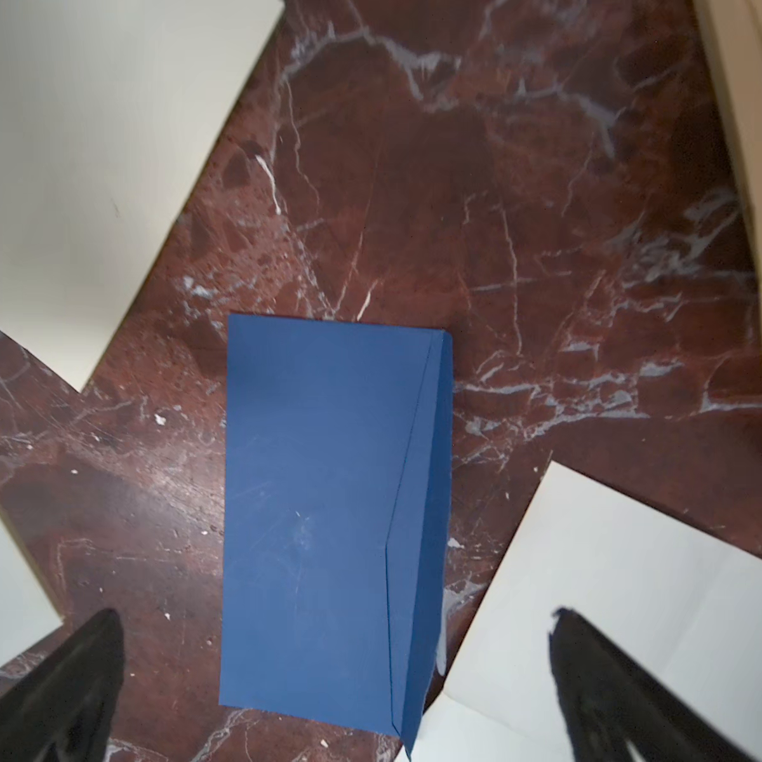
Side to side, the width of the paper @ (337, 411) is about 123 mm.
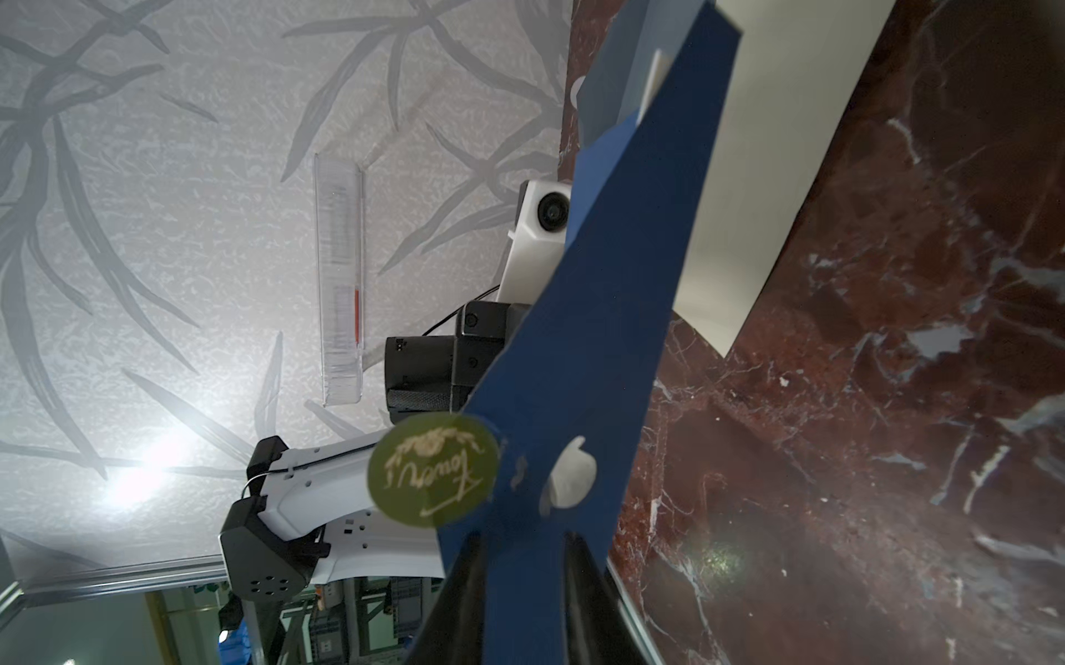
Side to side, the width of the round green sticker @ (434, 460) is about 29 mm.
